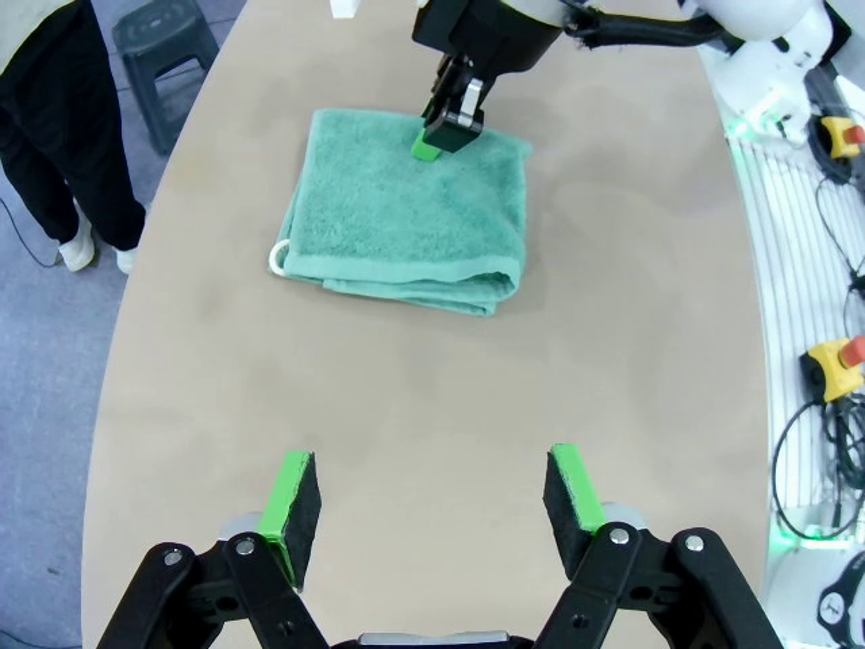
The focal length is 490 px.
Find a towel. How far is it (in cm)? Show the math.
Position in the image: (393, 223)
Edge pixels: (296, 188), (524, 233)
Size in pixels = √((524 - 296)² + (233 - 188)²) = 232 px
Actual size ≈ 19.2 cm
Distance from the camera = focal length × actual size / size in pixels = 490 × 19.2 / 232 = 40.6 cm
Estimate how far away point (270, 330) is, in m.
0.370
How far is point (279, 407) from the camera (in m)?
0.354
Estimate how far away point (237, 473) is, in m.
0.337
